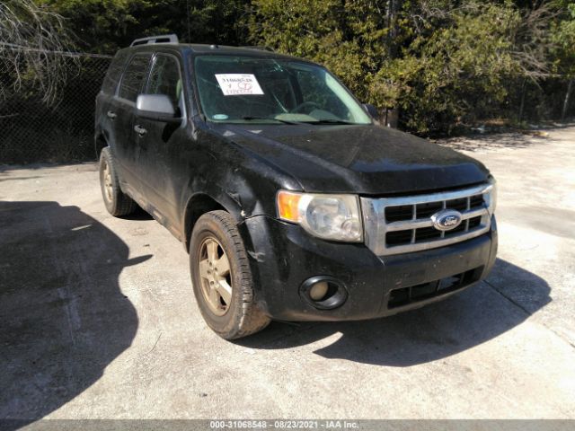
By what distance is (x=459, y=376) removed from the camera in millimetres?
2730

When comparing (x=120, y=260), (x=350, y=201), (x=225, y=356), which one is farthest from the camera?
(x=120, y=260)

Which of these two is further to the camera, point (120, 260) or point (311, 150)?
point (120, 260)

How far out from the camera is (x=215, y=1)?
10266 millimetres

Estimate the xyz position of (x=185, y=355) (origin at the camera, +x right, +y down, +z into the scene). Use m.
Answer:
(-0.63, 0.86, 2.88)

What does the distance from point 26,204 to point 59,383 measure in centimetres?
419

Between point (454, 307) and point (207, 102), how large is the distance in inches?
93.5

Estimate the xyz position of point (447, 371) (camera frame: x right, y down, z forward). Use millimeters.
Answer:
(950, 924, 2779)

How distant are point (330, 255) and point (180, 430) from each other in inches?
44.3

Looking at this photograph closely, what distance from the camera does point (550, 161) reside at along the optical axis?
9531 mm

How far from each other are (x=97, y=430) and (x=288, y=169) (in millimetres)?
1599

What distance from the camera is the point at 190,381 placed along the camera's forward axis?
2.64 metres

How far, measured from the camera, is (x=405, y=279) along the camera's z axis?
248cm

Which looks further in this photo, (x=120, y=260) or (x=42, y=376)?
(x=120, y=260)

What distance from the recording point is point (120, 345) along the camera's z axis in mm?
2967

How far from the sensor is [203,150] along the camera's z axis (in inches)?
120

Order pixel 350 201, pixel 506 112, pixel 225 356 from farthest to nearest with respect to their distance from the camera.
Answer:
pixel 506 112
pixel 225 356
pixel 350 201

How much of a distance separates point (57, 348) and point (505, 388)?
2.67 m

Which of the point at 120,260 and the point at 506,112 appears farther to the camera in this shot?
the point at 506,112

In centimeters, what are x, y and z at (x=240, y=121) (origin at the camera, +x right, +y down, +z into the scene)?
(-33, -66, 331)

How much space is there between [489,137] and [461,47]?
3934mm

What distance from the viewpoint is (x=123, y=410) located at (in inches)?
94.3

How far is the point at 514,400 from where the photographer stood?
2.55 m
